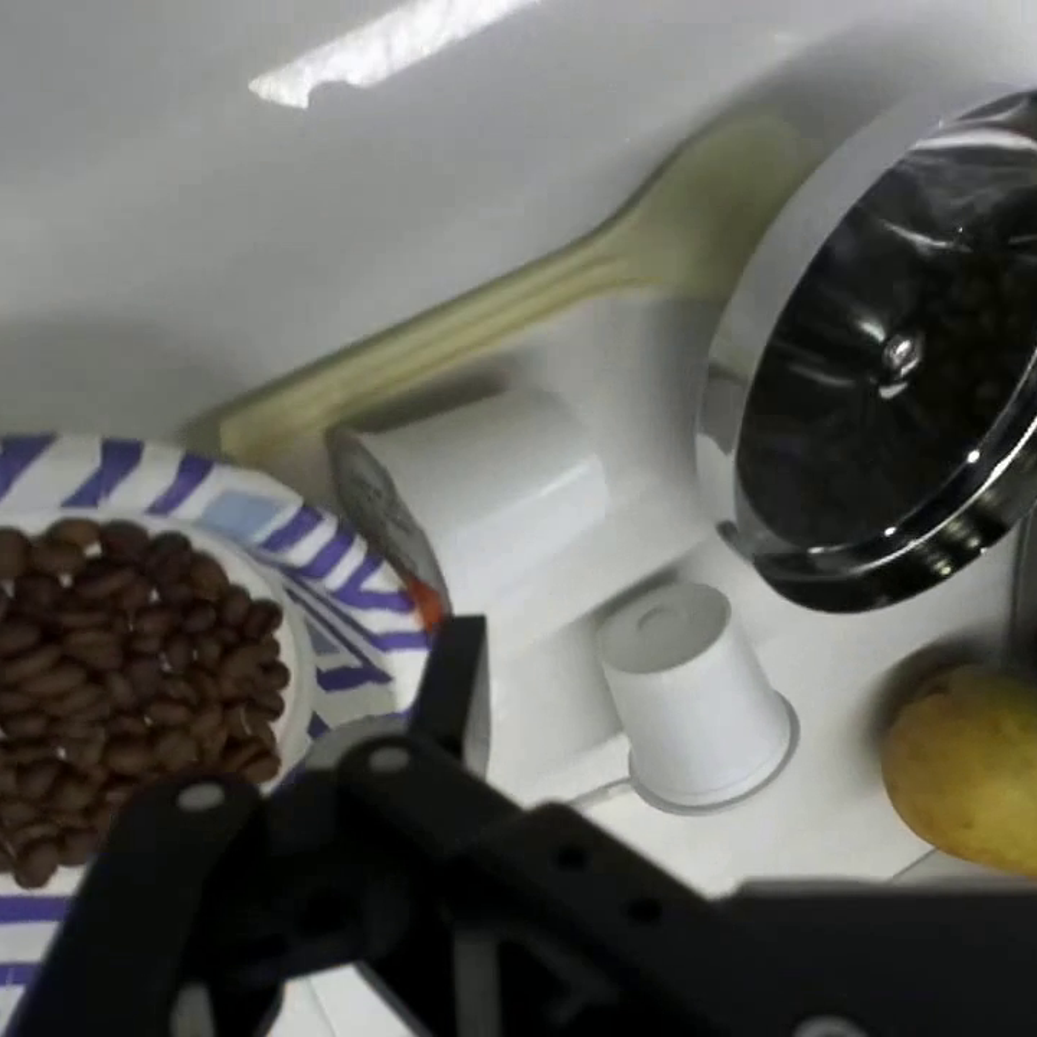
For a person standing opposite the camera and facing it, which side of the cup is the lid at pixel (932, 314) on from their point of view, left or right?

left

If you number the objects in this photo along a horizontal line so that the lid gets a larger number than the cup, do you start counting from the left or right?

left

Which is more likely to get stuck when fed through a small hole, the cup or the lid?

the lid

